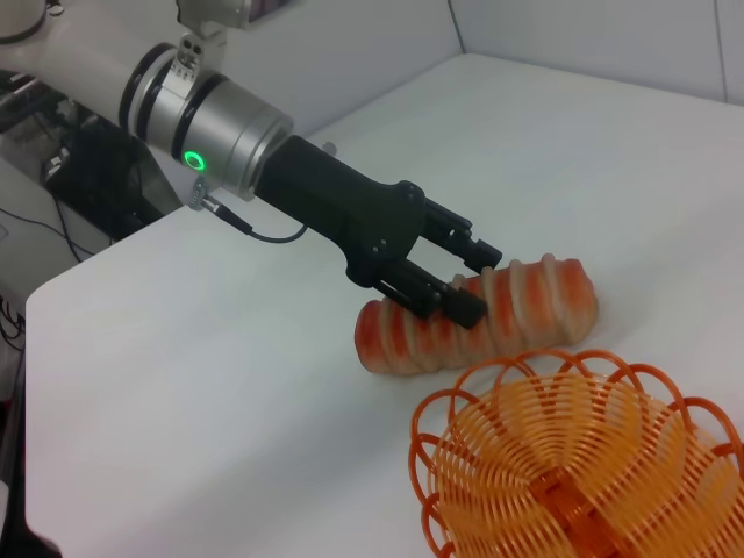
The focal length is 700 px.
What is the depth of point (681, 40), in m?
0.577
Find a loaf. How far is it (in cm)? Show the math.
Pixel: (535, 297)
Edge pixels: (355, 343), (594, 291)
Size in pixels = sqrt((594 - 355)^2 + (343 - 291)^2) = 245 px
Actual size: about 14.6 cm
Depth = focal length * actual size / size in pixels = 700 * 14.6 / 245 = 41.7 cm
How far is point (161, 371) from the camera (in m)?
0.561
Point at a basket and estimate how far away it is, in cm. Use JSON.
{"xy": [581, 466], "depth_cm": 32.5}
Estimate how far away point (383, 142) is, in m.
0.767
